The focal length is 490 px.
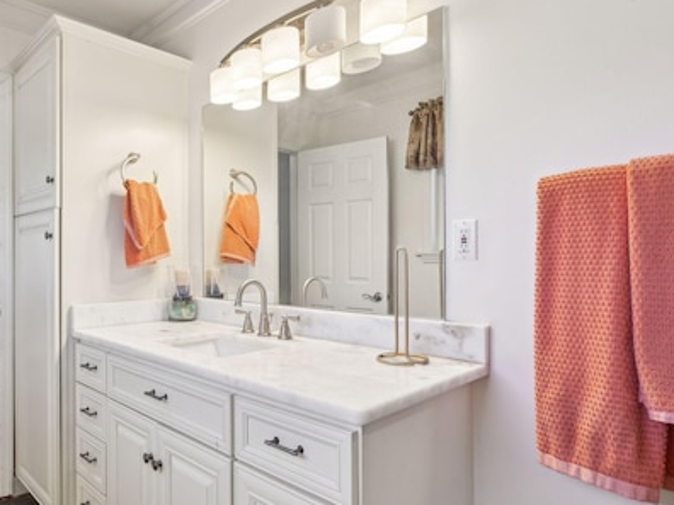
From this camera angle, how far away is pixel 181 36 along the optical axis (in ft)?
8.01

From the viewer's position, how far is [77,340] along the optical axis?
1.89m

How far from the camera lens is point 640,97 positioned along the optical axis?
1230mm

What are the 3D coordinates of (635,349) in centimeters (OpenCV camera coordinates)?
(62, 21, 111)

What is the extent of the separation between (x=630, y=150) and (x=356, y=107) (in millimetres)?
823

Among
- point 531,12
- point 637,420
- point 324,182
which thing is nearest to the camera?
point 637,420

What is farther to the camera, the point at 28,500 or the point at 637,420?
the point at 28,500

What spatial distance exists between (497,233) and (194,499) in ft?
3.68

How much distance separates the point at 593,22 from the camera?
1293mm

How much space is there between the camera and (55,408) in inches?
75.5

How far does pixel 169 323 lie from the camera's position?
2.17m

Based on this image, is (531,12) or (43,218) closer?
(531,12)

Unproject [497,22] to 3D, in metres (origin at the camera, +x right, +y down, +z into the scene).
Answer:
(0.43, -0.63, 1.43)

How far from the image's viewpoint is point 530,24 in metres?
1.38

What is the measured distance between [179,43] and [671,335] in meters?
2.38

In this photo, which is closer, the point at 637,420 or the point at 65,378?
the point at 637,420

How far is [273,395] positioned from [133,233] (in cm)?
128

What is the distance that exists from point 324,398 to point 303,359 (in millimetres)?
417

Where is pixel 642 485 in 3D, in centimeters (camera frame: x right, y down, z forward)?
(63, 49, 110)

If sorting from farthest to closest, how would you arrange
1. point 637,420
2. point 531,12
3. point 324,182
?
point 324,182
point 531,12
point 637,420

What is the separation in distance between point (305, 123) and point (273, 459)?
1244 millimetres

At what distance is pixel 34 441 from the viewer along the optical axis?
2.04 meters

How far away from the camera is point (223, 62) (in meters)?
2.08
